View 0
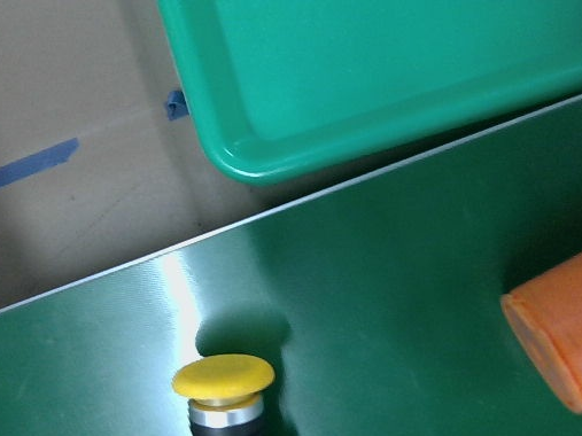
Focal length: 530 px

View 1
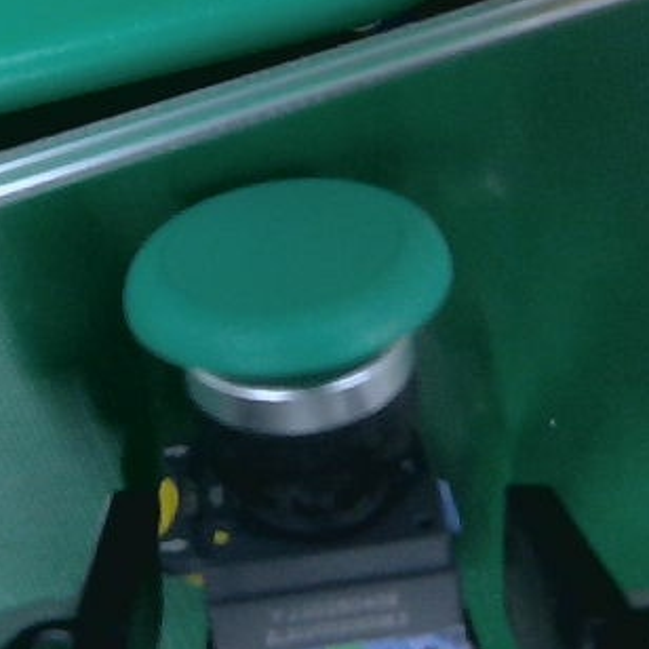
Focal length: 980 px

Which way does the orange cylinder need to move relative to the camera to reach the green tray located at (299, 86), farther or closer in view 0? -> farther
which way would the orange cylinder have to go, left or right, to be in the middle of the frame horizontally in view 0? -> left
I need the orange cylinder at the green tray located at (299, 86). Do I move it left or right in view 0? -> left
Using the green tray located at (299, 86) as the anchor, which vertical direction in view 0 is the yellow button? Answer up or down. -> down
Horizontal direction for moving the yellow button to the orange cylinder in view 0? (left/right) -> right
